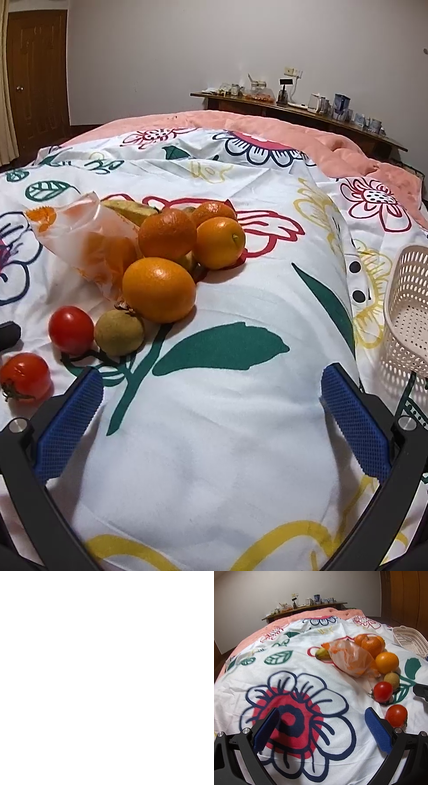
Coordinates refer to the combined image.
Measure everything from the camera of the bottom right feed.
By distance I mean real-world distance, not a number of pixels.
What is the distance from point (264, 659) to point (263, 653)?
3.9 centimetres

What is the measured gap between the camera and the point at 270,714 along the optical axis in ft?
0.30

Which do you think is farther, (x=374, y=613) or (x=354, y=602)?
(x=374, y=613)

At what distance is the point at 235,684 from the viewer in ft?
0.43

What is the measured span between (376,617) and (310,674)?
3.57m

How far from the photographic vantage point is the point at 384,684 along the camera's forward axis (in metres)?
0.12

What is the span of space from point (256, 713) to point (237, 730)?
0.04m

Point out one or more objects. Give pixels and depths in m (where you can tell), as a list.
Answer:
- white basket (411, 641)
- floral bedsheet (236, 686): 0.130 m

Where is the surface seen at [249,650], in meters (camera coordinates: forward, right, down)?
(0.488, -0.407, -0.158)

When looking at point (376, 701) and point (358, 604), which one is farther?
point (358, 604)

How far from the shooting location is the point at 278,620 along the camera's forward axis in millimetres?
1105

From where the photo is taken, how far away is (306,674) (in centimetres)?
15.4

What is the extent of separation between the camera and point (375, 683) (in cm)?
15.1

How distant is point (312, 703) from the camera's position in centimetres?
12.3

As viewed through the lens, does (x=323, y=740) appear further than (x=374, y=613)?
No

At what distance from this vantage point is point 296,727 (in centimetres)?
10.9

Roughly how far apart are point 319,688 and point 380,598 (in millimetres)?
3782

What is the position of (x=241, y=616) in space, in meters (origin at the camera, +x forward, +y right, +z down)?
(1.944, -2.214, -1.707)
